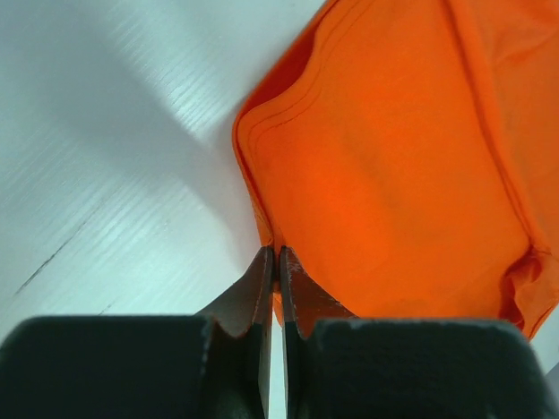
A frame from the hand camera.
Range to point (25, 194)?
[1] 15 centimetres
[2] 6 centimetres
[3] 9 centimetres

[1]

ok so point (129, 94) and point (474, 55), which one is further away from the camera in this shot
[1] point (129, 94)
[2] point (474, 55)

[2]

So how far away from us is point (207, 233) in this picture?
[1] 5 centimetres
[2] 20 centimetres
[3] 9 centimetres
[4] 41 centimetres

[2]

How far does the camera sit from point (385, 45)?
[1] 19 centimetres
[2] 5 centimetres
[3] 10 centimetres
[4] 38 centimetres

[1]

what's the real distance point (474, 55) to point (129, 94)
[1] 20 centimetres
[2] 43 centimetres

[1]

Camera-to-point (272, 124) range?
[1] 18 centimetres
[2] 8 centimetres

[1]

